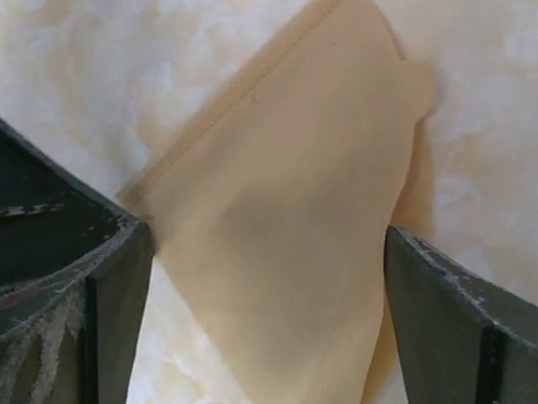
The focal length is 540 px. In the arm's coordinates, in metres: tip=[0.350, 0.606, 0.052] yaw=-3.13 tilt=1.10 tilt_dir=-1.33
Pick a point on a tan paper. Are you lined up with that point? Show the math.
Tan paper: at (271, 200)
Going straight down, the gripper lands at: (303, 241)
Gap right in the image: about -0.011 m
Gap up in the image: about 0.013 m
Image right, in the arm's axes = (cos(yaw), sin(yaw)) = (cos(-3.13), sin(-3.13)) = (-1.000, -0.012)
Image up, in the arm's axes = (-sin(yaw), cos(yaw)) = (0.012, -1.000)
Move = gap right * image right + gap up * image up = -0.011 * (-1.000, -0.012) + 0.013 * (0.012, -1.000) = (0.011, -0.013) m
Goal = tip + move = (0.350, 0.606) + (0.011, -0.013) = (0.361, 0.593) m
Distance to move = sqrt(0.011^2 + (-0.013)^2) = 0.017 m
Lined up (within 0.02 m)? 0.017 < 0.02, so yes
